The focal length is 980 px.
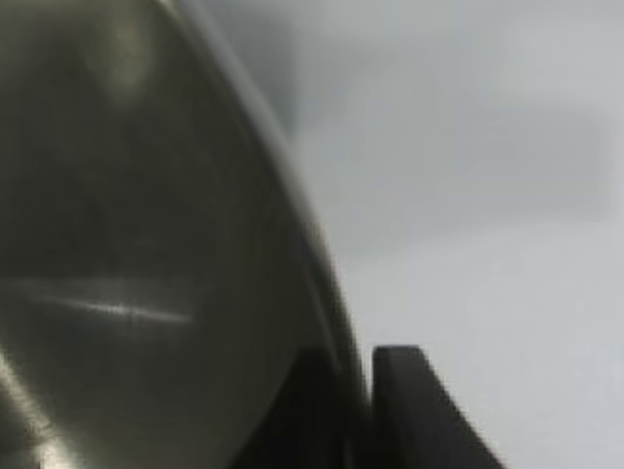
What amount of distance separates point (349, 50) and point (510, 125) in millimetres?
38

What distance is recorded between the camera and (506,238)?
21.0 centimetres

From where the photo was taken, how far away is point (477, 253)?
211 millimetres

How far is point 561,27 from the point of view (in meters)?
0.201

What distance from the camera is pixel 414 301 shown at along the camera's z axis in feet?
0.703

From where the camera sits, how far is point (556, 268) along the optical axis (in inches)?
8.24

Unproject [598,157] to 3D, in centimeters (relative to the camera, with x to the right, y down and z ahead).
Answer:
(6.0, -1.6, 20.5)

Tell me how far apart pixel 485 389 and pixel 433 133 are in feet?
0.187

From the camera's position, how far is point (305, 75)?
209 mm

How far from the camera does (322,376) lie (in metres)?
0.109

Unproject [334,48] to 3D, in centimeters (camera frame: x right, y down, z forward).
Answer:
(0.5, -4.0, 20.7)

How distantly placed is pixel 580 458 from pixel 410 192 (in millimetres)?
68

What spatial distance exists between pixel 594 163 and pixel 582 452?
0.062 metres

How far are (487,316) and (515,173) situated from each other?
0.032 meters

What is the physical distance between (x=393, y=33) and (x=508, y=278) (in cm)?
5.8

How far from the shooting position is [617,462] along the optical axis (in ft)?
0.699

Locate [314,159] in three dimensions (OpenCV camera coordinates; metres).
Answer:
(0.001, -0.016, 0.212)

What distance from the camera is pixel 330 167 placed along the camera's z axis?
212mm
